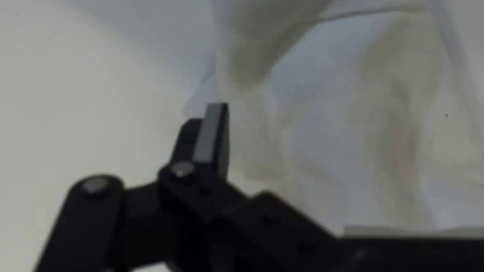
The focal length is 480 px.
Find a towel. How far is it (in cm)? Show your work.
Position in the image: (330, 73)
Opposite edges: (247, 178), (452, 72)
Apparent span = sqrt((452 - 247)^2 + (178 - 72)^2) = 231 px
Physical span: about 9.7 cm
Distance from the camera = focal length * physical span / apparent span = 480 * 9.7 / 231 = 20.2 cm
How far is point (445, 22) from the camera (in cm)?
21.2
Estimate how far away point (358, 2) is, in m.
0.19
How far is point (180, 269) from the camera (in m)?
0.11
